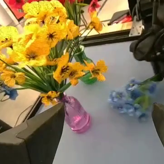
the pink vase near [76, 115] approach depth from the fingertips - 22.9 centimetres
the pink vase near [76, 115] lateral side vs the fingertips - left
